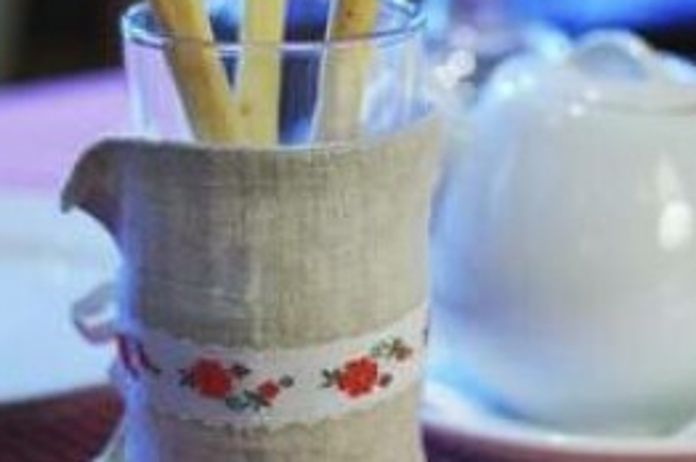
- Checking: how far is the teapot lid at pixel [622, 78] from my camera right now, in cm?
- Looks like 80.4 centimetres.
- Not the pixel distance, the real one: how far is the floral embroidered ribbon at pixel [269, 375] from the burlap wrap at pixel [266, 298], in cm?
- It comes to 1.7 centimetres.
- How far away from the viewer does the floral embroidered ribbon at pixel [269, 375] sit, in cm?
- Looks like 68.5 centimetres.
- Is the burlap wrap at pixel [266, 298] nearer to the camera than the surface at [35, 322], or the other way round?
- Looks like the burlap wrap at pixel [266, 298].
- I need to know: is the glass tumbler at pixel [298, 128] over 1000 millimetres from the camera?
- no
